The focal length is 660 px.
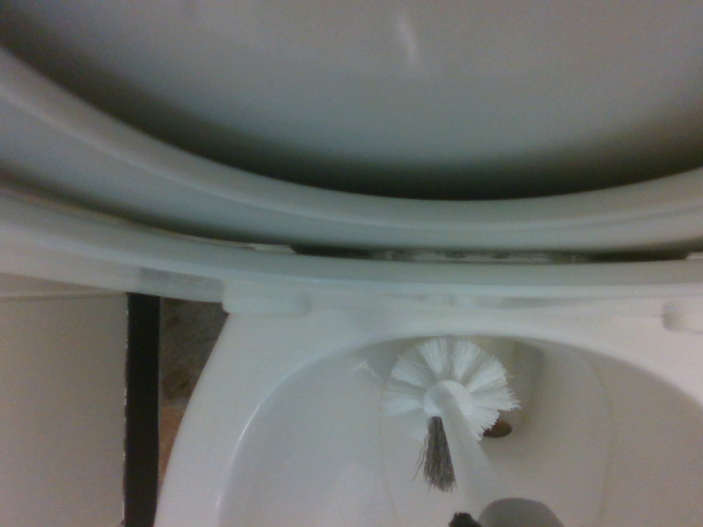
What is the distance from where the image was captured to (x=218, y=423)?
12.39 inches

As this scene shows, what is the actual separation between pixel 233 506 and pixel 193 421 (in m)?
0.05

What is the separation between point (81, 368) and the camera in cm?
58.9

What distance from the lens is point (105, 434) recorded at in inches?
24.35

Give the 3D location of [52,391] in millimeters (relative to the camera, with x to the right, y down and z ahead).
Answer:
(-248, 111, 554)

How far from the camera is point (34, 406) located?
21.07 inches

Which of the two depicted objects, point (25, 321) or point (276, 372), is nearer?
point (276, 372)

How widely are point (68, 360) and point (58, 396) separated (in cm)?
3.1

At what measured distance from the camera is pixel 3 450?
504mm

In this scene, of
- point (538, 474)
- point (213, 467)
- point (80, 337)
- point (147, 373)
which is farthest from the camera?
point (147, 373)

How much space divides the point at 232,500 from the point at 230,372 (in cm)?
6.2

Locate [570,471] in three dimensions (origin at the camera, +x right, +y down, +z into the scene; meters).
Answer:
(0.157, 0.155, 0.487)

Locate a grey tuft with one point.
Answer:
(436, 457)

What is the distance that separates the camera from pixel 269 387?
31.5 centimetres

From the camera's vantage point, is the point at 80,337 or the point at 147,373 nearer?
the point at 80,337

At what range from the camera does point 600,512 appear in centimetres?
46.0

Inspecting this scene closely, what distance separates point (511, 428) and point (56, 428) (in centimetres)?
37.4

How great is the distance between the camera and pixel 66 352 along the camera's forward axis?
57.2 cm
